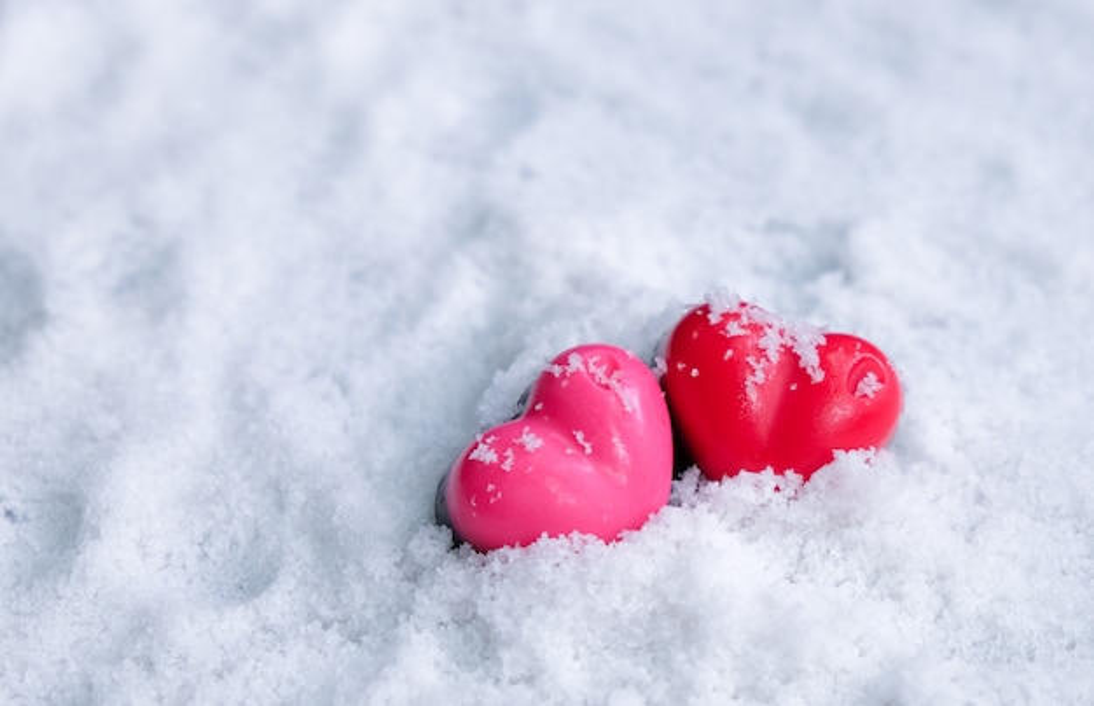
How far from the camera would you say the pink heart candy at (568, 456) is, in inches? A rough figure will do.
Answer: about 8 in
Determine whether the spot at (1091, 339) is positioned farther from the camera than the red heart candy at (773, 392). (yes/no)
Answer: yes
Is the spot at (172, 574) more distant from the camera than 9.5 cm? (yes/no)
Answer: yes
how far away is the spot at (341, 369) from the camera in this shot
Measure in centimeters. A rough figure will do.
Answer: about 23 cm
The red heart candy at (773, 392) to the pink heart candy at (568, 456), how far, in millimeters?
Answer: about 26 mm
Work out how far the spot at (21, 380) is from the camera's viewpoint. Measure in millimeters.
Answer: about 233 mm
